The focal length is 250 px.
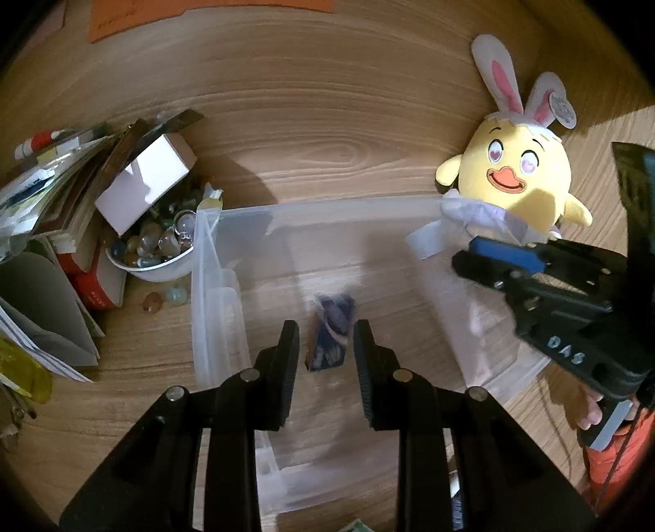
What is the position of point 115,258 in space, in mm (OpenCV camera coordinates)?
(-156, -4, 136)

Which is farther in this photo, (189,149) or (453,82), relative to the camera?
(453,82)

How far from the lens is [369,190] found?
30.6cm

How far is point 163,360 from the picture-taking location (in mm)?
151

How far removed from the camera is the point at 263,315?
189mm

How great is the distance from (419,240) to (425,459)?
0.717 ft

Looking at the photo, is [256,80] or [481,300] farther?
[481,300]

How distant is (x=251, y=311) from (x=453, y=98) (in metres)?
0.324

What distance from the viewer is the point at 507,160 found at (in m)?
0.207

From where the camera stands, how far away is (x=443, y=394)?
6.6 centimetres

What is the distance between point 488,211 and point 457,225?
0.128 feet

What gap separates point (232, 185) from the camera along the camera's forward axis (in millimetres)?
234

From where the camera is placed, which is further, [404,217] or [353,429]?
[404,217]

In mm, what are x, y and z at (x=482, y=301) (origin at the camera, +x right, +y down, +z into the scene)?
(164, 39, 227)

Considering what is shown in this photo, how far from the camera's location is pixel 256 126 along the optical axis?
19.8cm

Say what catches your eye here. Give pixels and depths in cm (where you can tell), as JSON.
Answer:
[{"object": "wooden table", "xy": [328, 123], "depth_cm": 22.0}, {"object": "clear plastic bin", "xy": [328, 213]}, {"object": "white box", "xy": [143, 184], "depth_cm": 12.7}, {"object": "small dark blue-and-brown packet", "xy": [330, 340], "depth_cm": 16.7}]

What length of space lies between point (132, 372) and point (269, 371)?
0.151m

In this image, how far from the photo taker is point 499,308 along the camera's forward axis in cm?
22.4
